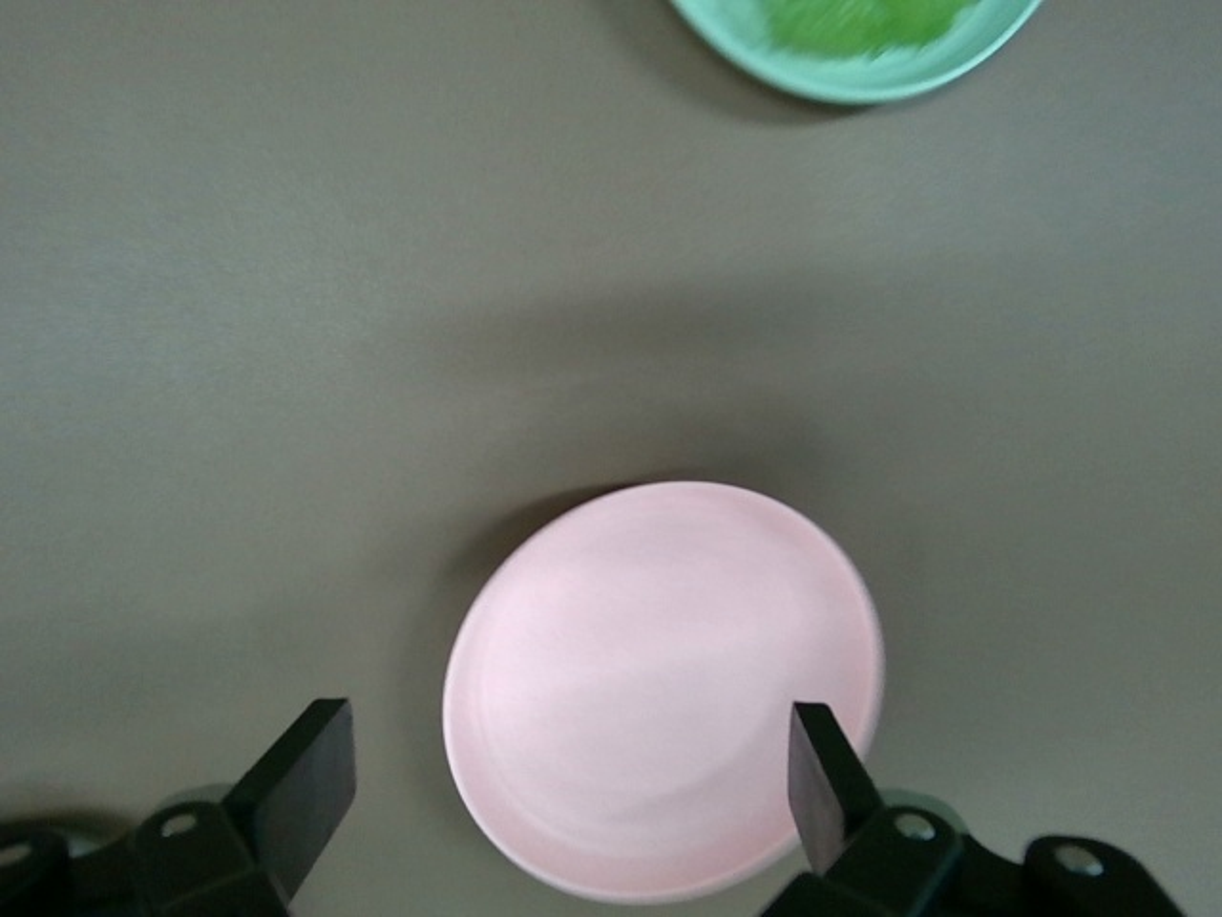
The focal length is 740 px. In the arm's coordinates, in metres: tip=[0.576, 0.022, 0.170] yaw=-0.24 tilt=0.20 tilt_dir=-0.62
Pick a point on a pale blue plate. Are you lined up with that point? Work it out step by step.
Pale blue plate: at (799, 77)
Going straight down, the gripper lands at: (526, 563)
Offset right in the image ~ 0.119 m
Offset up in the image ~ 0.196 m
Image right, in the arm's axes = (cos(yaw), sin(yaw)) = (cos(-0.24), sin(-0.24)) = (0.971, -0.238)
Image up, in the arm's axes = (-sin(yaw), cos(yaw)) = (0.238, 0.971)
Move = offset right * image right + offset up * image up = 0.119 * (0.971, -0.238) + 0.196 * (0.238, 0.971) = (0.162, 0.162) m
Goal = tip + move = (0.576, 0.022) + (0.162, 0.162) = (0.738, 0.184) m
Length of the move = sqrt(0.162**2 + 0.162**2) = 0.229 m
Lined up (within 0.02 m)? 0.229 >= 0.02, so no
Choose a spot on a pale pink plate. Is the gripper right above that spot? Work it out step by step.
Pale pink plate: at (634, 658)
Going straight down, the gripper lands at: (526, 563)
Offset right in the image ~ 0.049 m
Offset up in the image ~ -0.055 m
Image right, in the arm's axes = (cos(yaw), sin(yaw)) = (cos(-0.24), sin(-0.24)) = (0.971, -0.238)
Image up, in the arm's axes = (-sin(yaw), cos(yaw)) = (0.238, 0.971)
Move = offset right * image right + offset up * image up = 0.049 * (0.971, -0.238) + (-0.055) * (0.238, 0.971) = (0.034, -0.065) m
Goal = tip + move = (0.576, 0.022) + (0.034, -0.065) = (0.610, -0.043) m
Length of the move = sqrt(0.034**2 + (-0.065)**2) = 0.073 m
Lined up (within 0.02 m)? 0.073 >= 0.02, so no
